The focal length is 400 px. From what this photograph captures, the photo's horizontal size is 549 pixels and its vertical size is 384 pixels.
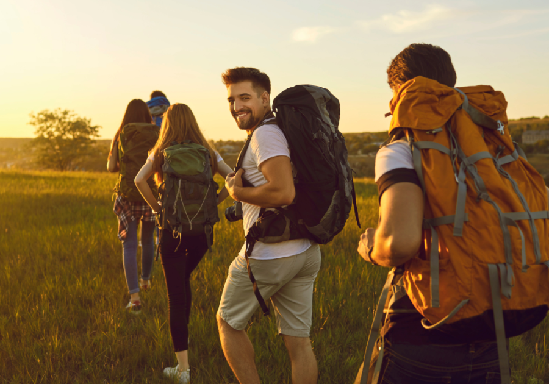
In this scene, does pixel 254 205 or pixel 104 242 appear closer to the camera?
pixel 254 205

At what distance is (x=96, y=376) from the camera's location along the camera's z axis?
3449 mm

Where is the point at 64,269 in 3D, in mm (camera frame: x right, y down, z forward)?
(-3143, 1154, 5949)

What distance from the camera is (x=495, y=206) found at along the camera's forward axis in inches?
57.9

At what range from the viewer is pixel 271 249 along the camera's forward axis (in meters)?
2.51

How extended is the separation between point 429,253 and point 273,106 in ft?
4.64

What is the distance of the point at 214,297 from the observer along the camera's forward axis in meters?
5.06

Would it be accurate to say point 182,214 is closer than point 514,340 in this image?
Yes

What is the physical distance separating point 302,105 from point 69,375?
3.11m

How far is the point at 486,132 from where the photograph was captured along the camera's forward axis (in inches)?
65.1

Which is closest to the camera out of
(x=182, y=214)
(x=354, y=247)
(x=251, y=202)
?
(x=251, y=202)

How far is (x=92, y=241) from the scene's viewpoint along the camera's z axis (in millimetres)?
7328

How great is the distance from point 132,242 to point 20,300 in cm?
158

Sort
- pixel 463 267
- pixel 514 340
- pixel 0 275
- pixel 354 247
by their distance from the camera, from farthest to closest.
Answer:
pixel 354 247 > pixel 0 275 > pixel 514 340 > pixel 463 267

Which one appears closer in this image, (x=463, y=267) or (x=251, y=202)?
(x=463, y=267)

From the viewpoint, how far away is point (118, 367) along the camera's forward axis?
3.57 meters

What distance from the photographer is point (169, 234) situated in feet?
11.0

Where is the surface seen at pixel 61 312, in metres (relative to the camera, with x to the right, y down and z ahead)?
(-2.44, 1.39, 4.57)

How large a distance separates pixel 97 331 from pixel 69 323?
0.39 meters

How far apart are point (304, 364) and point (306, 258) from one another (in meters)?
0.71

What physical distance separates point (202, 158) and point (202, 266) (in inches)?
115

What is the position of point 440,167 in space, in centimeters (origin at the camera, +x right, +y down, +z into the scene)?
(63, -9, 152)

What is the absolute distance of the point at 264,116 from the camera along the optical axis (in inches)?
109
